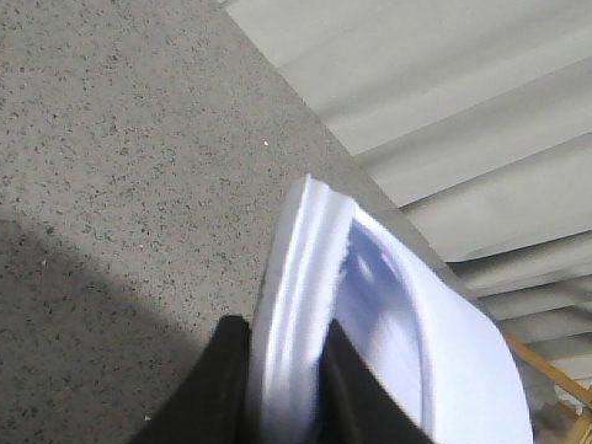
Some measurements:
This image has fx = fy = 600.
I need the depth offset of the spot at [164, 153] relative to the spot at [54, 139], please. Answer in centimeters.
8.1 cm

I need the depth offset of the spot at [232, 165] relative to the spot at [83, 7], please. Answer in centimeters.
10.3 cm

I need the depth offset of the spot at [465, 128] relative to the spot at [150, 49], please. Answer in centimeters.
27.8 cm

